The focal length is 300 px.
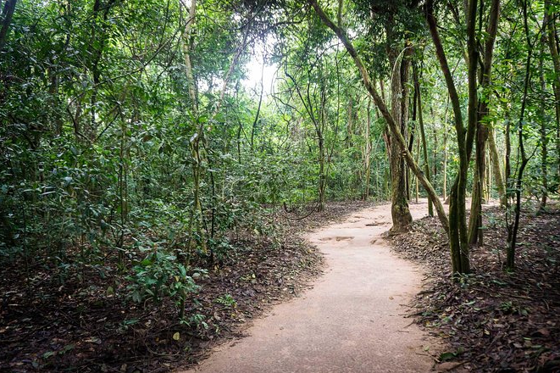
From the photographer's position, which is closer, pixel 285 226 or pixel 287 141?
pixel 285 226

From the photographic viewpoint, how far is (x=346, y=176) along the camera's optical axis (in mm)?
22423

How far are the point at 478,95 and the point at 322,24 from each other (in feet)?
17.4

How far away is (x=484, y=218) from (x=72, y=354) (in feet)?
34.6

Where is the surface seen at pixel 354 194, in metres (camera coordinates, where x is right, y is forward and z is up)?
(5.87, 23.84, -0.64)

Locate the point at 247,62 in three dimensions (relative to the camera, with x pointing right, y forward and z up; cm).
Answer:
(-104, 980, 402)

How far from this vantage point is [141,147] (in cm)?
387

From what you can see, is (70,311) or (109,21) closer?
(70,311)

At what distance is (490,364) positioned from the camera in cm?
274

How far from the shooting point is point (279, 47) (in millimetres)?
9192

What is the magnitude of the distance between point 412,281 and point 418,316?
1608mm

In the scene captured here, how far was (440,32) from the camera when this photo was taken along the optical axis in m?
5.70

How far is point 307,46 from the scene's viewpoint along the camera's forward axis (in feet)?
28.7

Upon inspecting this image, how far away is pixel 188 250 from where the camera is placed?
3932 mm

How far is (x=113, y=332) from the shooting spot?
3.65 m

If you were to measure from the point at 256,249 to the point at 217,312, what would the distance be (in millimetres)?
2867

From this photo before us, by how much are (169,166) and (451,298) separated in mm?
4691

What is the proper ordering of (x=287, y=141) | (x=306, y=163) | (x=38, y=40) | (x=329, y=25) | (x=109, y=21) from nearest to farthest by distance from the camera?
(x=38, y=40) → (x=109, y=21) → (x=329, y=25) → (x=306, y=163) → (x=287, y=141)

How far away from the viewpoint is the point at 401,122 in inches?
400

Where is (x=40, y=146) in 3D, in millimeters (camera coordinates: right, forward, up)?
(-3628, 4565, 608)

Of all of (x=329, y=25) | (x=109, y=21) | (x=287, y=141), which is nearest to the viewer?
(x=109, y=21)

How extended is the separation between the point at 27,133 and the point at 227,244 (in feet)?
11.7

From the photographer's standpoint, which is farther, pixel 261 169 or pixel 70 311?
pixel 261 169
